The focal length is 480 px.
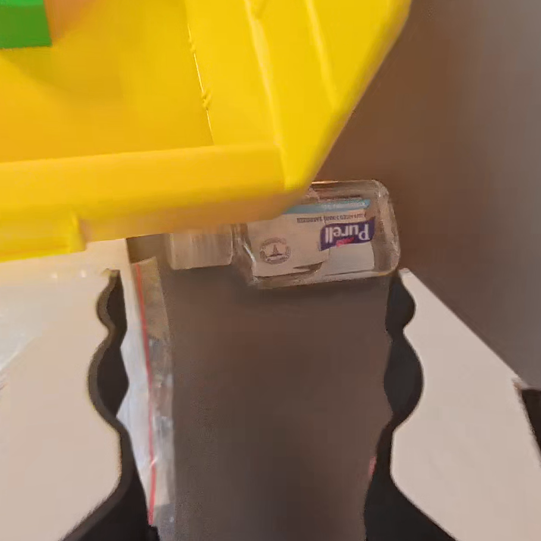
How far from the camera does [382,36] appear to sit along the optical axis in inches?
4.01

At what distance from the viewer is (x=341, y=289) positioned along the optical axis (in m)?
0.190

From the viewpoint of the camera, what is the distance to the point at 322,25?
0.119m

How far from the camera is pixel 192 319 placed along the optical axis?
169 millimetres

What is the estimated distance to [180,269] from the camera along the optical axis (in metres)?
0.173
